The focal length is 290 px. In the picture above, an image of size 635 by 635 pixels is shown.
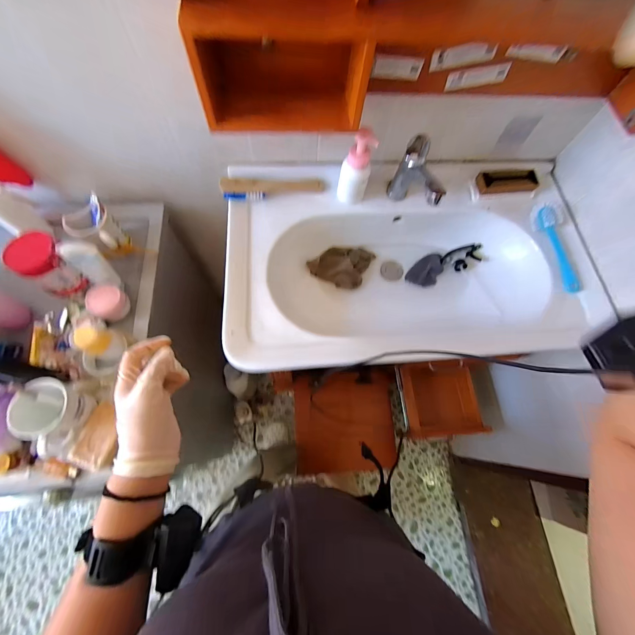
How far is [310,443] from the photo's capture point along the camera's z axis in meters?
0.977

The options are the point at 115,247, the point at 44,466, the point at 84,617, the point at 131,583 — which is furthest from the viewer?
the point at 115,247

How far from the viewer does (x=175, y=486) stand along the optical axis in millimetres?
1154

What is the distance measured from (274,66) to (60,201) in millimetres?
605

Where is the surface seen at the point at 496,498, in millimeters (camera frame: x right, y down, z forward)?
(727, 734, 1180)

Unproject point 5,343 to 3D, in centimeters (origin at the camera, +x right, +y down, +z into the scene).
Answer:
(-56.9, 4.7, 53.1)

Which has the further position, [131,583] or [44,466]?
[44,466]

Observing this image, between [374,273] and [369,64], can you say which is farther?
[374,273]

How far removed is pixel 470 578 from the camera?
1094 millimetres

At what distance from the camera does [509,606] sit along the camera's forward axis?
103.6 cm

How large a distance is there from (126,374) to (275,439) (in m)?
1.019

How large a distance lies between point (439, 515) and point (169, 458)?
1274 millimetres

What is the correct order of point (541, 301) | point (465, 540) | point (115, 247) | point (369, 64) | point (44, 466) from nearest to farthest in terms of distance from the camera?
point (369, 64)
point (44, 466)
point (115, 247)
point (541, 301)
point (465, 540)

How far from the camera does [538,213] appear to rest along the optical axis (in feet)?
2.211

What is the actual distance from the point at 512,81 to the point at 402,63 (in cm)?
20.8

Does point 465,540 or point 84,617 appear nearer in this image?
point 84,617

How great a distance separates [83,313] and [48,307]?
9.3cm

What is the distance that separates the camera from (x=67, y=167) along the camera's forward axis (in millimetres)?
650

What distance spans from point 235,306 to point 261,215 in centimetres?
24.5

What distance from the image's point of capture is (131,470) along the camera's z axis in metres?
0.268

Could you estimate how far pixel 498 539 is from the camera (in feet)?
3.708

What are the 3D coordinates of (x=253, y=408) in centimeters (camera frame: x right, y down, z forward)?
(-26.0, 37.0, 117.9)

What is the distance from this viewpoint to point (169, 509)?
1.136 metres
